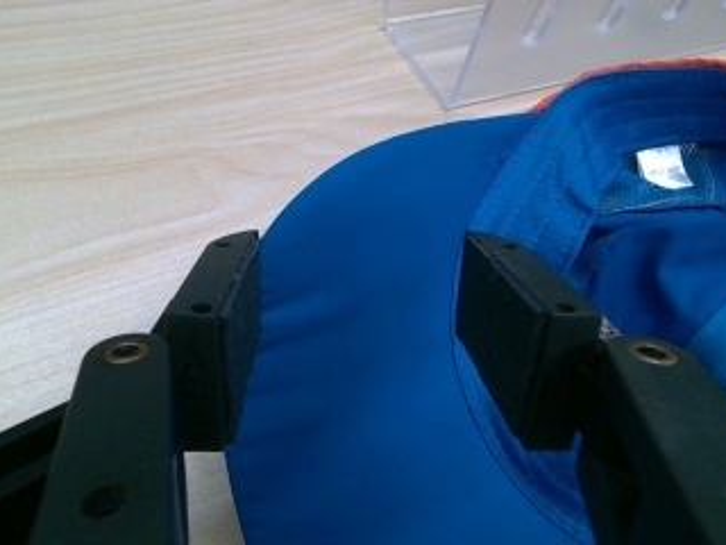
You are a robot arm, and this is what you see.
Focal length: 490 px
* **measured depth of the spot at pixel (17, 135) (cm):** 16.6
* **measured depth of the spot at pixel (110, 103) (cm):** 18.2
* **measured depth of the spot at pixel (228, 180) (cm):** 17.2
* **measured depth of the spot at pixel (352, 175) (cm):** 12.1
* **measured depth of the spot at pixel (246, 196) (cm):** 17.0
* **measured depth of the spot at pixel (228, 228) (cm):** 16.2
